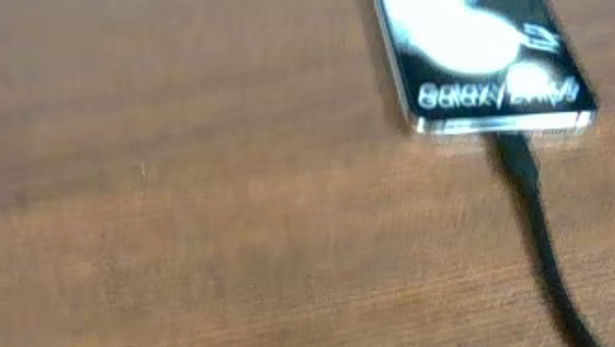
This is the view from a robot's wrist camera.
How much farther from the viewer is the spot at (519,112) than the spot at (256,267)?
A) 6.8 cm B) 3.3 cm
B
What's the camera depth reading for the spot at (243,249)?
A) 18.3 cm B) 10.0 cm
A
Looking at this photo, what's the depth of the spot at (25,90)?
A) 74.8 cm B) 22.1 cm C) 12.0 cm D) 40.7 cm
B
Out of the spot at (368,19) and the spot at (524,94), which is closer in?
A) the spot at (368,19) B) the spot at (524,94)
B
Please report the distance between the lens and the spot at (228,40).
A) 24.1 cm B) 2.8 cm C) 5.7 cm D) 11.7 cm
A
